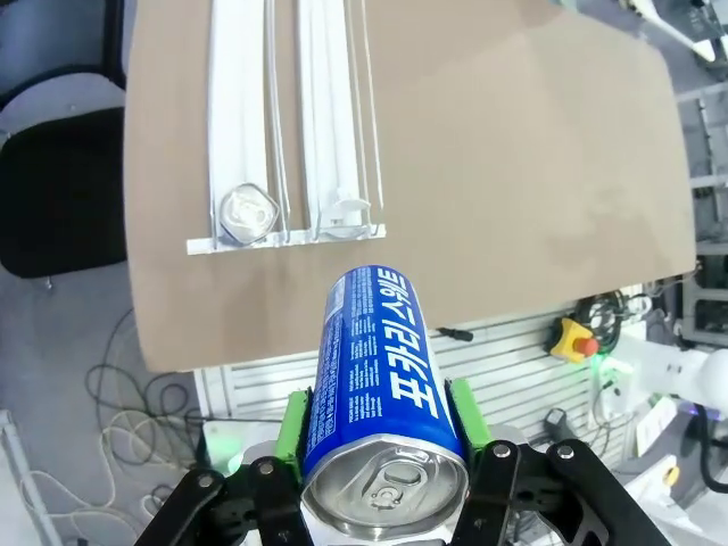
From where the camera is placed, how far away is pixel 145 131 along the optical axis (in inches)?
16.55

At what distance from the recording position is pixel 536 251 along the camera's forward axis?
0.63 m

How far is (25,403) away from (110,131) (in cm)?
104.9

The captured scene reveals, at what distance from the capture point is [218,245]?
459 mm

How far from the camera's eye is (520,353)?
0.81 meters

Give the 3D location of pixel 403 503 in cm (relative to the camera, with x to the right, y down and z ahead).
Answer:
(1.0, 6.5, 11.6)

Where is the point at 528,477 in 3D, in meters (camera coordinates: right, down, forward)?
(0.043, 0.050, 0.100)

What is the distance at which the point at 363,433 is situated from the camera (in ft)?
0.35

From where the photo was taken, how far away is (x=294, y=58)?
0.47m

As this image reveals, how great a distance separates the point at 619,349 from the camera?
0.87 metres

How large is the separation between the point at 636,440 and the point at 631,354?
15.47 inches

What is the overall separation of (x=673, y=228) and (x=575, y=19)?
1.734 ft

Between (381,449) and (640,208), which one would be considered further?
(640,208)

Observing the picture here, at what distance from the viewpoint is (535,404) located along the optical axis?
83.2cm

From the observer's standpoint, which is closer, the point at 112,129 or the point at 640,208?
the point at 640,208

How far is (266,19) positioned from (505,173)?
1.372ft

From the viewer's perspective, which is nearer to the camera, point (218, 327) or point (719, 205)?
point (218, 327)
